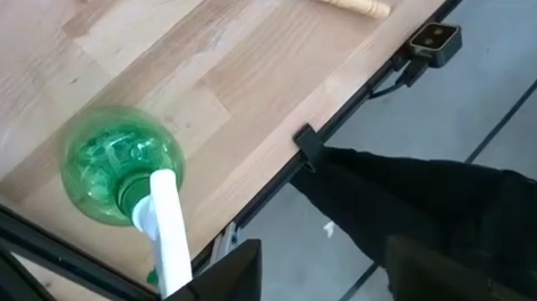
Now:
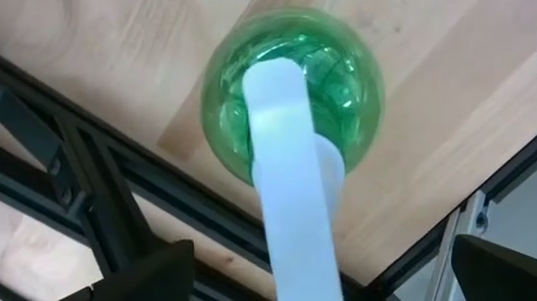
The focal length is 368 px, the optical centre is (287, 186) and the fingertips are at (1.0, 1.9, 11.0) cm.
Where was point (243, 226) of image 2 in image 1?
[68, 253]
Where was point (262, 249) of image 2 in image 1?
[86, 270]
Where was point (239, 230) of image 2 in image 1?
[65, 256]
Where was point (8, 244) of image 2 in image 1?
out of view
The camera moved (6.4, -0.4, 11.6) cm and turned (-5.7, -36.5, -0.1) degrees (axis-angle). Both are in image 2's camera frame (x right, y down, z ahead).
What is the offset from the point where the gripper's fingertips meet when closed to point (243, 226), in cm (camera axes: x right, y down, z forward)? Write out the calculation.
Match in image 1: (68, 253)
Lens distortion: small
Without the rotation = (68, 253) rotated by (5.7, 36.5, 0.1) degrees = (325, 208)
Parallax in x = 325 − 243 = 82 px
Pixels from centre = 325 − 287 = 38 px
Depth = (focal length × move right − pixels from centre × move ahead) ÷ parallax = (368 × 6.4 − 38 × 11.6) ÷ 82 = (2355.2 − 440.8) ÷ 82 = 1914.4 ÷ 82 = 23.3 cm
Right of the camera = (x − centre x) × depth ÷ focal length = (243 − 287) × 23.3 ÷ 368 = -2.8 cm
Down from the camera = (y − centre y) × depth ÷ focal length = (226 − 186) × 23.3 ÷ 368 = 2.5 cm
Offset = (right, down, depth) − fingertips = (-2.8, 2.5, 23.3) − (1.0, 1.9, 11.0) = (-3.8, 0.6, 12.3) cm
Would closing now pinch that exact spot? no
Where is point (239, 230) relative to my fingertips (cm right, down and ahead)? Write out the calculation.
Match in image 1: (65, 256)
Lens distortion: small
Without the rotation = (65, 256) rotated by (5.7, 36.5, 0.1) degrees = (323, 210)
Parallax in x = 323 − 239 = 84 px
Pixels from centre = 323 − 287 = 36 px
Depth = (focal length × move right − pixels from centre × move ahead) ÷ parallax = (368 × 6.4 − 36 × 11.6) ÷ 84 = (2355.2 − 417.6) ÷ 84 = 1937.6 ÷ 84 = 23.1 cm
Right of the camera = (x − centre x) × depth ÷ focal length = (239 − 287) × 23.1 ÷ 368 = -3.0 cm
Down from the camera = (y − centre y) × depth ÷ focal length = (230 − 186) × 23.1 ÷ 368 = 2.8 cm
Offset = (right, down, depth) − fingertips = (-3.0, 2.8, 23.1) − (1.0, 1.9, 11.0) = (-4.0, 0.9, 12.1) cm
Would closing now pinch that exact spot? no
